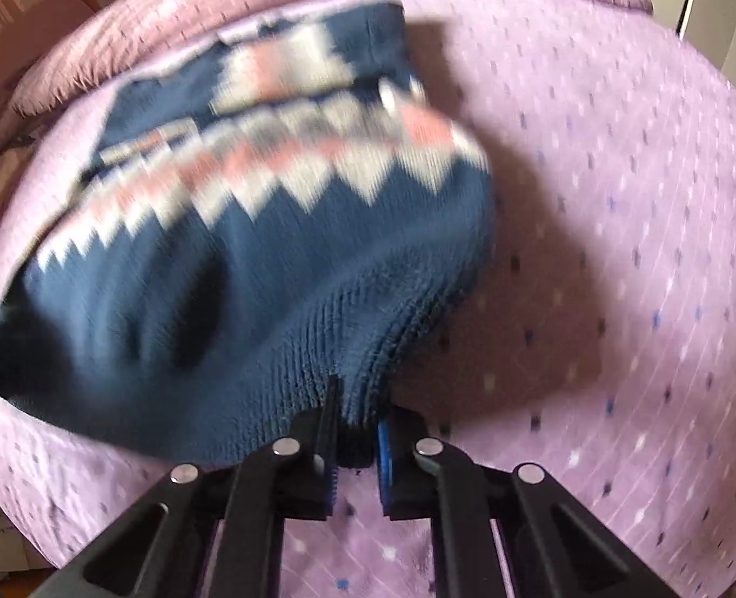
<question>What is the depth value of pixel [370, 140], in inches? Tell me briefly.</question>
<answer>Measured from the camera, pixel [370, 140] is 9 inches away.</answer>
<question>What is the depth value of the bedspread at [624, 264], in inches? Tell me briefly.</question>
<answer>Measured from the camera, the bedspread at [624, 264] is 7 inches away.</answer>
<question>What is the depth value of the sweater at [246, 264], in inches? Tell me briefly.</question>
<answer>Measured from the camera, the sweater at [246, 264] is 9 inches away.</answer>
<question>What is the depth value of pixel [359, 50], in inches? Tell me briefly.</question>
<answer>Measured from the camera, pixel [359, 50] is 11 inches away.</answer>
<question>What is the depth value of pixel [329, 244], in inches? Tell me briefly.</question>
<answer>Measured from the camera, pixel [329, 244] is 8 inches away.</answer>
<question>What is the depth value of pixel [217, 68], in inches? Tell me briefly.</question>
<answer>Measured from the camera, pixel [217, 68] is 13 inches away.</answer>
